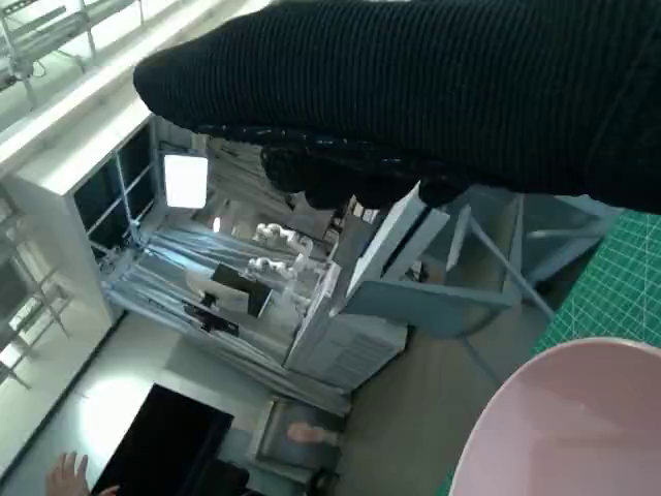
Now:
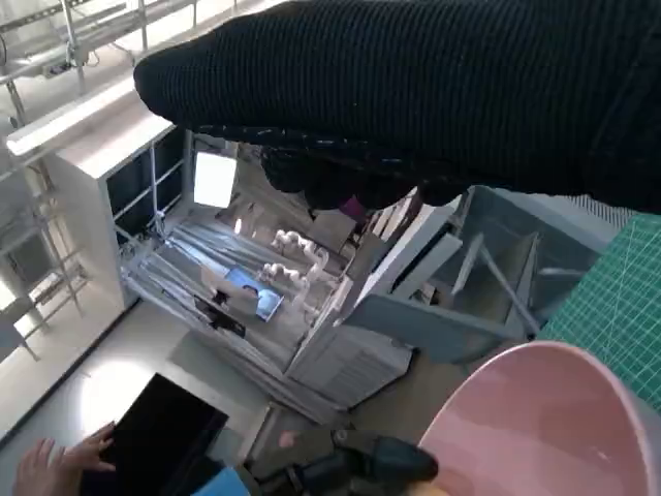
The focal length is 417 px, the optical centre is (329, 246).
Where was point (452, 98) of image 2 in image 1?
on the gripper
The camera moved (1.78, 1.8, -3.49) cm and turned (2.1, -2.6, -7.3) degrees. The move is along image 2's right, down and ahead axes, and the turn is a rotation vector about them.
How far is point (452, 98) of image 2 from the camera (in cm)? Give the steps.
Same point in image 1: it moves with the camera, so can't triangulate
Depth ~ 7.5 cm
